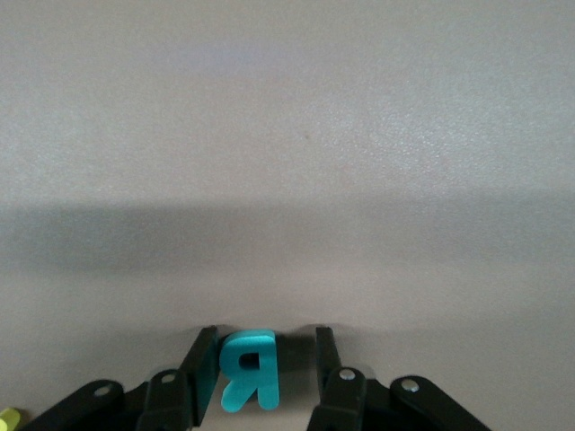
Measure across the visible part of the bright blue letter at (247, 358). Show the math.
Physical size ≈ 2.9 cm
Endpoints: (246, 331), (250, 396)
Size in pixels = √((250 − 246)² + (396 − 331)²) = 65 px
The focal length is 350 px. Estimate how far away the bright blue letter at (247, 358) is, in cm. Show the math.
Distance = focal length × physical size ÷ size in pixels = 350 × 2.9 ÷ 65 = 15.6 cm
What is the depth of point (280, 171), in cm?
15.1
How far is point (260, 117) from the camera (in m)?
0.149
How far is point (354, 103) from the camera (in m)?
0.150
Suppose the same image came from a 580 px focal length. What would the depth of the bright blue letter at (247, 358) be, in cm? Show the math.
Distance = focal length × physical size ÷ size in pixels = 580 × 2.9 ÷ 65 = 25.9 cm
